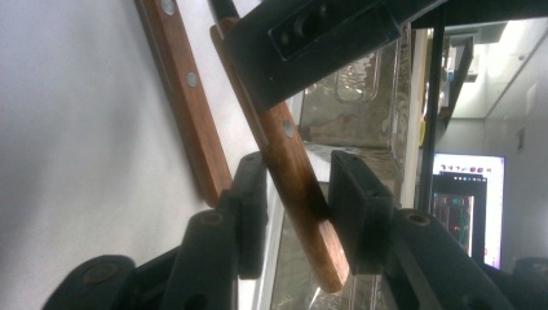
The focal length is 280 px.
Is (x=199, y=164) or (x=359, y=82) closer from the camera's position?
(x=199, y=164)

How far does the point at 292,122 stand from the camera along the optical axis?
0.307ft

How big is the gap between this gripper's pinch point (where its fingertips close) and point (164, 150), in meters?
0.06

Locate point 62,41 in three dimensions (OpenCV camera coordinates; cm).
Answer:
(-6.1, -3.3, 8.1)

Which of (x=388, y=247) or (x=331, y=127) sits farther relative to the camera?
(x=331, y=127)

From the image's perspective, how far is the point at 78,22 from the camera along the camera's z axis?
0.08 meters

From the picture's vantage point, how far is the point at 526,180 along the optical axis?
126.41 inches

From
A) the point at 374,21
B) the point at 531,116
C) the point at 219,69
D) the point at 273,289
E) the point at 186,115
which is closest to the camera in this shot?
the point at 374,21

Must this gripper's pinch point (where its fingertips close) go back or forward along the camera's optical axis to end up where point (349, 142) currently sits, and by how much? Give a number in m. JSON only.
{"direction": "forward", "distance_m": 0.105}

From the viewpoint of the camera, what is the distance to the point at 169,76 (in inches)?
4.30

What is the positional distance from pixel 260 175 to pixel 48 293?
0.07m

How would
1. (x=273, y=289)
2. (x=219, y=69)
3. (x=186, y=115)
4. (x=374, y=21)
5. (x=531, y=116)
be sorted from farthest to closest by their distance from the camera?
(x=531, y=116), (x=273, y=289), (x=219, y=69), (x=186, y=115), (x=374, y=21)

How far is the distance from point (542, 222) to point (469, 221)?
2207 mm

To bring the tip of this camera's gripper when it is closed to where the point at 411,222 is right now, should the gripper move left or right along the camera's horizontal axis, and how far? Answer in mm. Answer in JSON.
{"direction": "right", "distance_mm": 24}

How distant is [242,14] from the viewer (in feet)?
0.52

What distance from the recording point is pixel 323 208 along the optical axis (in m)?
0.08

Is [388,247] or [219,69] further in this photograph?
[219,69]

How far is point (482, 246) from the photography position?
1.58 meters

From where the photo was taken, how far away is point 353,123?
216 mm

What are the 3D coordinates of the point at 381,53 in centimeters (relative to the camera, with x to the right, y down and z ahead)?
(8.3, -7.8, 21.5)

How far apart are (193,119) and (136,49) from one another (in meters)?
0.03

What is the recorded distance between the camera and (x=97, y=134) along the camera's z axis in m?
0.09

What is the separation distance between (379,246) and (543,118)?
168.59 inches

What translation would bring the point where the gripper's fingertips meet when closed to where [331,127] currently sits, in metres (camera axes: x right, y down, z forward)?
(0.037, -0.029, 0.112)

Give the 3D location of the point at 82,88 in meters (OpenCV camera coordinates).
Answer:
(-0.060, -0.021, 0.087)

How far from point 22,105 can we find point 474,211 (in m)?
2.00

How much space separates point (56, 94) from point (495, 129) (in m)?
4.65
